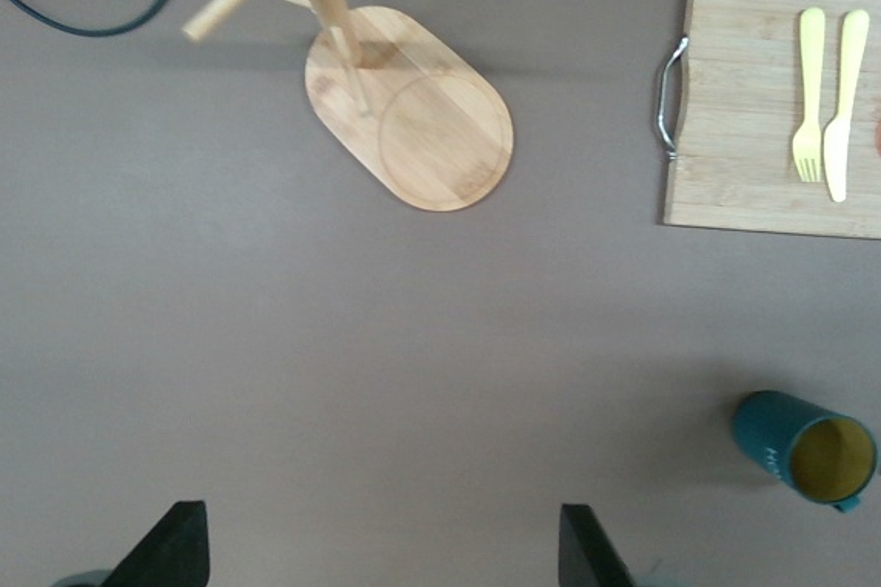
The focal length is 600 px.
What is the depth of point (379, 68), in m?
0.563
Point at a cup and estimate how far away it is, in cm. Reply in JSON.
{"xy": [827, 452], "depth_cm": 56.4}
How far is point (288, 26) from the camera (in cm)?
57.0
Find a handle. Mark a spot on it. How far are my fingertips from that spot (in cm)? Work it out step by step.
Where the fingertips would meet: pixel (383, 537), depth ≈ 16.4 cm
Handle: pixel (855, 23), depth ≈ 54.8 cm
Ahead = object depth − fingertip depth = 54.8 − 16.4 = 38.4 cm
Right of the fingertips ≈ 41.2 cm
Down from the fingertips ≈ -32.8 cm
Total distance = √(ahead² + right² + down²) = √(38.4² + 41.2² + (-32.8)²) = 65.2 cm
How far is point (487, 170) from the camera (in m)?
0.575
